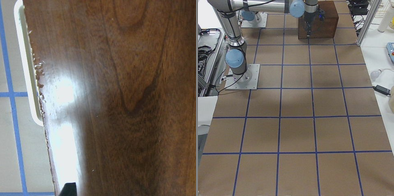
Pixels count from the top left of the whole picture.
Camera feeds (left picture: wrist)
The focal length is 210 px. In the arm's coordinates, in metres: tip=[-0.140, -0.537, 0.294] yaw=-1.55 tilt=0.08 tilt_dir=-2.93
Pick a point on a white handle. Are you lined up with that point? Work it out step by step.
White handle: at (27, 68)
Where the gripper would land: (133, 144)
Error right in the picture ≈ -0.137 m
Error up in the picture ≈ 0.091 m
Picture right, in the arm's axes = (cos(yaw), sin(yaw)) = (cos(-1.55), sin(-1.55)) = (0.021, -1.000)
Picture up, in the arm's axes = (-sin(yaw), cos(yaw)) = (1.000, 0.021)
Move = error right * picture right + error up * picture up = -0.137 * (0.021, -1.000) + 0.091 * (1.000, 0.021) = (0.088, 0.139) m
New position = tip + move = (-0.140, -0.537) + (0.088, 0.139) = (-0.052, -0.398) m
Length of the move = sqrt(0.088^2 + 0.139^2) = 0.165 m
Lined up (within 0.02 m)? 0.165 >= 0.02, so no
